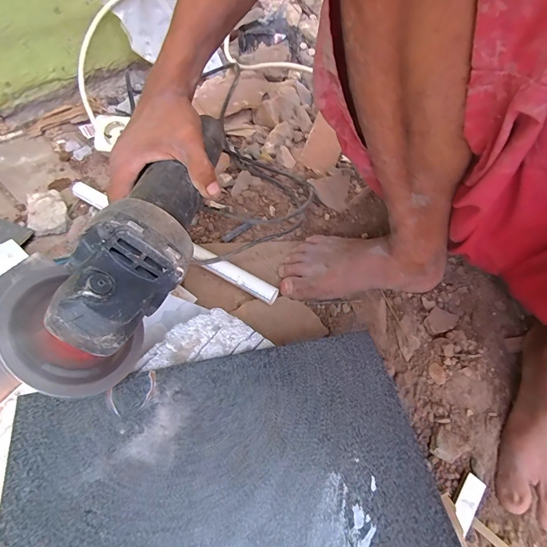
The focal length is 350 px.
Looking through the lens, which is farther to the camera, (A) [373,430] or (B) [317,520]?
(A) [373,430]

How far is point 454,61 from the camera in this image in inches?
8.10

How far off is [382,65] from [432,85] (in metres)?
0.04

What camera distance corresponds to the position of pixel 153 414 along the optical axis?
26.8 centimetres

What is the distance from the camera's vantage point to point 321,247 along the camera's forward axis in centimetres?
47.2

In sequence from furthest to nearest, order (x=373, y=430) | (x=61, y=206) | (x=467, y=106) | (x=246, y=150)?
1. (x=246, y=150)
2. (x=61, y=206)
3. (x=373, y=430)
4. (x=467, y=106)

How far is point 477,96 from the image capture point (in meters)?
0.22

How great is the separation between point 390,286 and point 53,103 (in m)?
0.63

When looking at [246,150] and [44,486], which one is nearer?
[44,486]

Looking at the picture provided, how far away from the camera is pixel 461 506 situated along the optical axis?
33.2cm

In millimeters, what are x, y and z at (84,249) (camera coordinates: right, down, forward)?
(-126, -16, 234)

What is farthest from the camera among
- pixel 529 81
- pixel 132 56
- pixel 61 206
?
pixel 132 56

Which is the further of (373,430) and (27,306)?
(373,430)

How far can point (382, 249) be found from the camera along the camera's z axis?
418mm

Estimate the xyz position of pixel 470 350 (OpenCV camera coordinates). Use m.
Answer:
(0.240, 0.094, 0.426)

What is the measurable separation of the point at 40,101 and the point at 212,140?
1.423 feet

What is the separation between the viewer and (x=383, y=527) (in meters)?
0.24

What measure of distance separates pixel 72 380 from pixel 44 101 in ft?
1.85

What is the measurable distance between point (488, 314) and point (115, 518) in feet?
1.54

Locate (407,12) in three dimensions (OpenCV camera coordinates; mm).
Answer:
(77, -150, 202)

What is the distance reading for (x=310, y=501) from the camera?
248mm

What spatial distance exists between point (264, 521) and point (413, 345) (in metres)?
0.27

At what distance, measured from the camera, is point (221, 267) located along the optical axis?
438 millimetres
